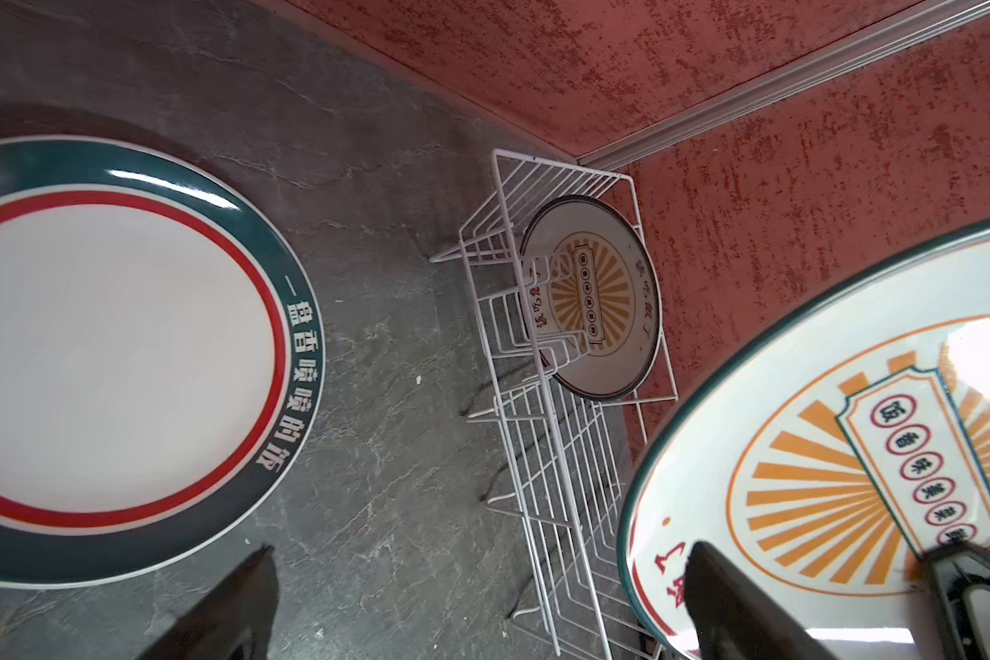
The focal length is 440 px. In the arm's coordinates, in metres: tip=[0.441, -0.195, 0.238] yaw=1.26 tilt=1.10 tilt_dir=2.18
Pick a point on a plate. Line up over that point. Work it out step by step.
Plate: pixel (90, 334)
Spot straight below the gripper: (152, 522)
Error right in the picture ~ -0.041 m
Error up in the picture ~ 0.082 m
Picture right, in the arm's axes = (cos(yaw), sin(yaw)) = (cos(1.26), sin(1.26)) = (0.306, 0.952)
Picture up, in the arm's axes = (-sin(yaw), cos(yaw)) = (-0.952, 0.306)
Move = error right * picture right + error up * picture up = -0.041 * (0.306, 0.952) + 0.082 * (-0.952, 0.306) = (-0.091, -0.014) m
Goal = tip + move = (0.441, -0.195) + (-0.091, -0.014) = (0.350, -0.209) m
Distance to move = sqrt((-0.091)**2 + (-0.014)**2) = 0.092 m
Already lined up (within 0.02 m)? 0.092 >= 0.02, so no
